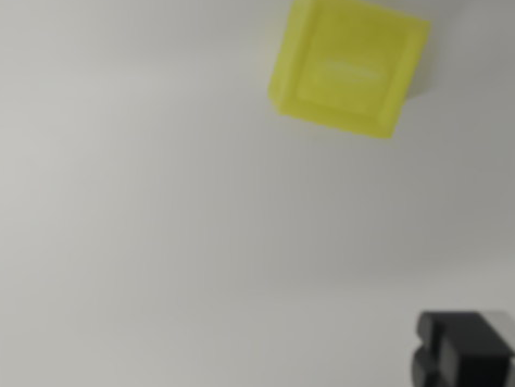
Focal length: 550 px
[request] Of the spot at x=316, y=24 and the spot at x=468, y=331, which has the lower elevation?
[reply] The spot at x=316, y=24.
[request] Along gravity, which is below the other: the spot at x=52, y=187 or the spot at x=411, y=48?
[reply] The spot at x=52, y=187.
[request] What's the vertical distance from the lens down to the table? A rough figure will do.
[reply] About 12 inches.
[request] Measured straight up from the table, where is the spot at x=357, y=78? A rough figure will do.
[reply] About 2 inches.
